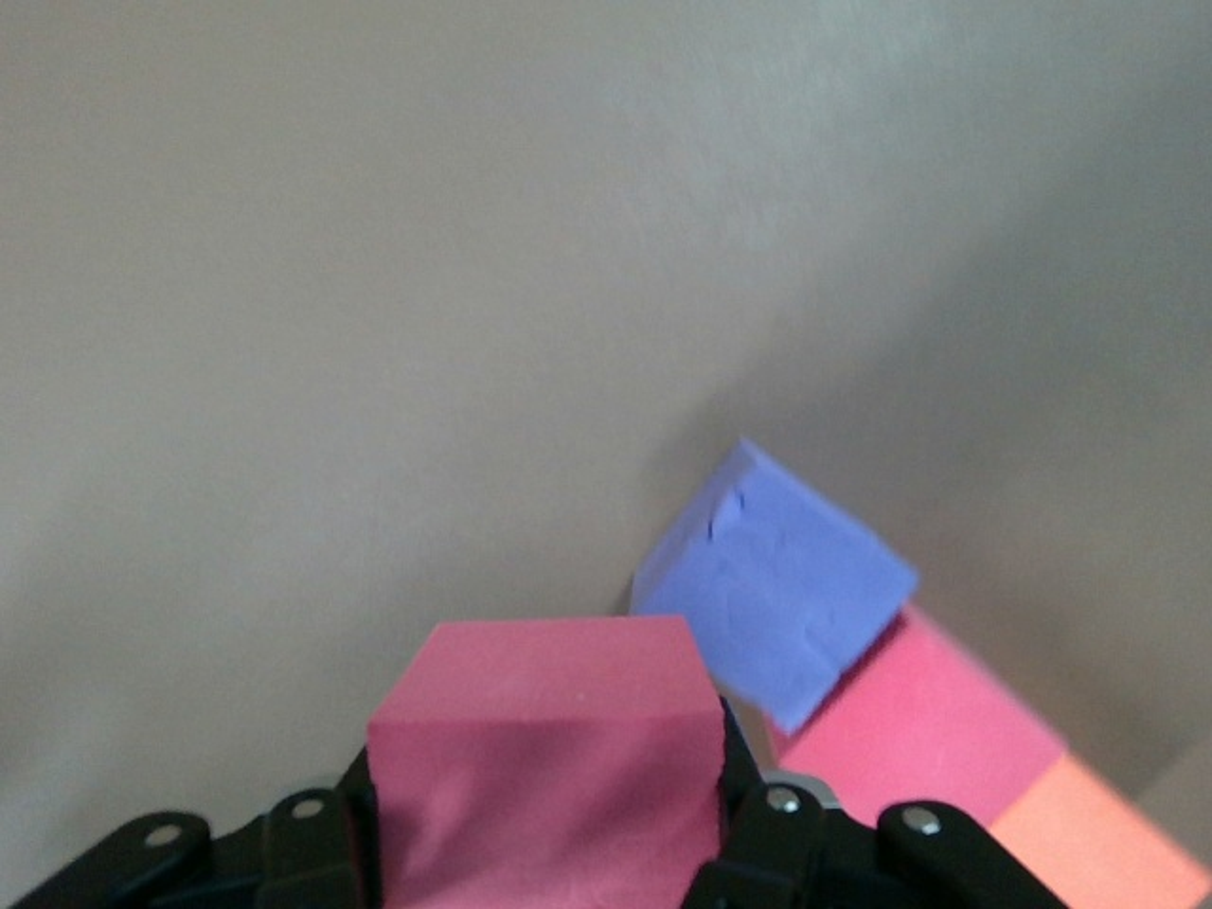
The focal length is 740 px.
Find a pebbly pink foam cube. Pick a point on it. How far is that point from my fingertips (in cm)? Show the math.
Where the fingertips would meet: pixel (562, 724), depth ≈ 16.4 cm
Pebbly pink foam cube: pixel (544, 752), depth ≈ 11.9 cm
Ahead = object depth - fingertip depth = 11.9 - 16.4 = -4.5 cm
Right of the fingertips ≈ 0.0 cm
Down from the fingertips ≈ -1.2 cm
Total distance = sqrt(ahead^2 + right^2 + down^2) = sqrt((-4.5)^2 + 0.0^2 + (-1.2)^2) = 4.7 cm
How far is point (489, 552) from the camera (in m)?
0.278
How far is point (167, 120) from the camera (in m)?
0.268
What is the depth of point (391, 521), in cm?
28.0
